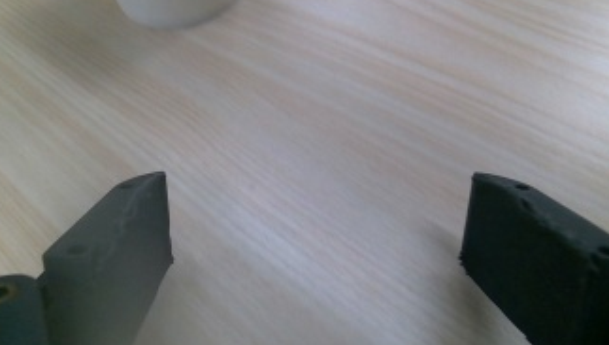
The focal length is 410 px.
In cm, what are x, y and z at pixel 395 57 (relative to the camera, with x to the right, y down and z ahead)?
(3.3, -4.3, 15.4)

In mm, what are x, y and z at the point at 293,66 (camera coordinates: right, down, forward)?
(-4, -39, 150)

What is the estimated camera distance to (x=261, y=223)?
119 mm

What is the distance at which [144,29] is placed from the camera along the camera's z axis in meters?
0.163

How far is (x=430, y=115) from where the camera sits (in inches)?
5.50

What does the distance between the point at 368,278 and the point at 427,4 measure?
117 mm

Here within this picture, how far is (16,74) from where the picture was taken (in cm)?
15.0

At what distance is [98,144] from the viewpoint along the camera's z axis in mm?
132

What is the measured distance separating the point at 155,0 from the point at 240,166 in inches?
3.09

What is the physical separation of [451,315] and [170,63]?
0.126 meters

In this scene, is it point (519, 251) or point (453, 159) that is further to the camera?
point (453, 159)

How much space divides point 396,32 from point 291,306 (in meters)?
0.112

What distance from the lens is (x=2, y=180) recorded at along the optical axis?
0.124 m

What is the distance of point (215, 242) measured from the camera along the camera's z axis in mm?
116

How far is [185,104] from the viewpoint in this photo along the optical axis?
14.1 centimetres

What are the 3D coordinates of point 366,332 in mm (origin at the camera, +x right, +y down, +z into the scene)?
(15, 40, 104)

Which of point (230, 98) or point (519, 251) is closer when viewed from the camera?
point (519, 251)

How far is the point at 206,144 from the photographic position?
13.3 cm

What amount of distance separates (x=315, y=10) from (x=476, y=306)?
0.123 metres

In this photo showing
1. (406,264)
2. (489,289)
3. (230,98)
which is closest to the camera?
(489,289)

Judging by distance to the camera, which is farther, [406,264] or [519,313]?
[406,264]

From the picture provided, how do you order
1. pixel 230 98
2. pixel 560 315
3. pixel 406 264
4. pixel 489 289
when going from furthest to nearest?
pixel 230 98, pixel 406 264, pixel 489 289, pixel 560 315

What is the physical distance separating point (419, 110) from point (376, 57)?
0.028 meters
